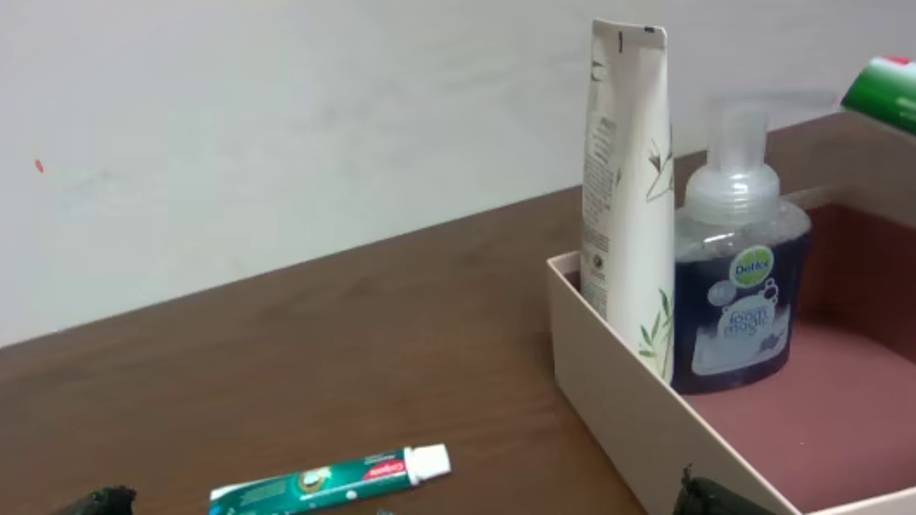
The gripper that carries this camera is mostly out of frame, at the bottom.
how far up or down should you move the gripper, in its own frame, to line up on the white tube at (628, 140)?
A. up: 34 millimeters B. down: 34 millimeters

A

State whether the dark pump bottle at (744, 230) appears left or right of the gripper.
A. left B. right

B

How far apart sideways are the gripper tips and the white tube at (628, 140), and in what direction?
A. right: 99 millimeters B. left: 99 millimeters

A

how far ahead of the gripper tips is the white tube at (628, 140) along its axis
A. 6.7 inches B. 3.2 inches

A

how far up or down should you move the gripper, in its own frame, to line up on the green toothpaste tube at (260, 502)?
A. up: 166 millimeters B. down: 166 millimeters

B

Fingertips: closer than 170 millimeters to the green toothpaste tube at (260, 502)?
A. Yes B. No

B

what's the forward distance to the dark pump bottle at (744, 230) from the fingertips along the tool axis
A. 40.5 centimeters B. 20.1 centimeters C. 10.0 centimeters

B

